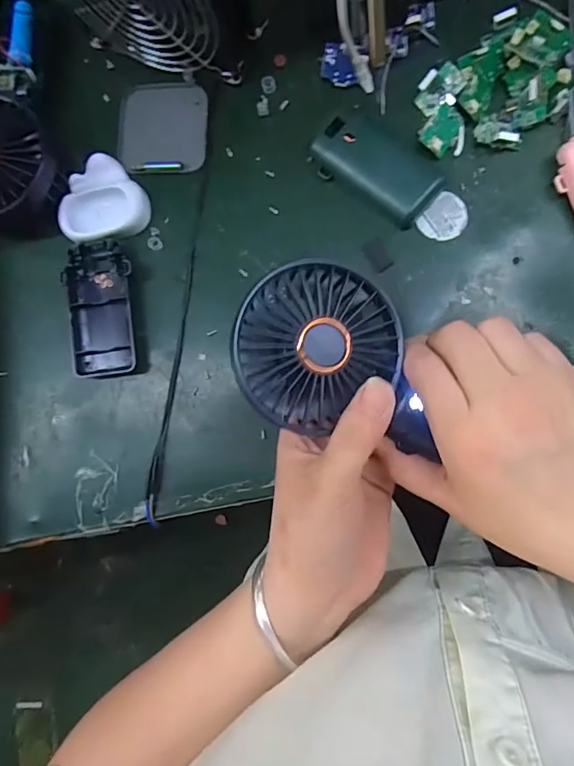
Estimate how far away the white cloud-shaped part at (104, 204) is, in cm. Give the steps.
Edges: (58, 209), (151, 209)
Physical size: about 6.7 cm
Apparent size = 151 - 58 = 93 px
Focal length: about 470 px
Distance = focal length * physical size / apparent size = 470 * 6.7 / 93 = 33.9 cm
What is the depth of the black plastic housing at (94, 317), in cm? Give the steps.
Edges: (94, 242), (102, 377)
Physical size: about 9.5 cm
Apparent size = sqrt((102 - 94)^2 + (377 - 242)^2) = 135 px
Distance = focal length * physical size / apparent size = 470 * 9.5 / 135 = 33.1 cm
